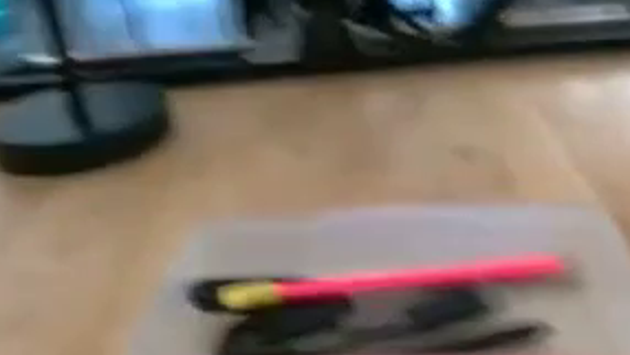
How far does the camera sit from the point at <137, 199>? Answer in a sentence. Seen from the camera, the point at <137, 199> lies at a depth of 518 millimeters.
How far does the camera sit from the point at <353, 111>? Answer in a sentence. Seen from the camera, the point at <353, 111> lies at a depth of 645 millimeters.
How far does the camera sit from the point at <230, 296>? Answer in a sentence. Seen from the camera, the point at <230, 296> lies at a depth of 352 millimeters.
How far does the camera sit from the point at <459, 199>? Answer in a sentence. Seen from the camera, the point at <459, 199> lies at a depth of 468 millimeters.
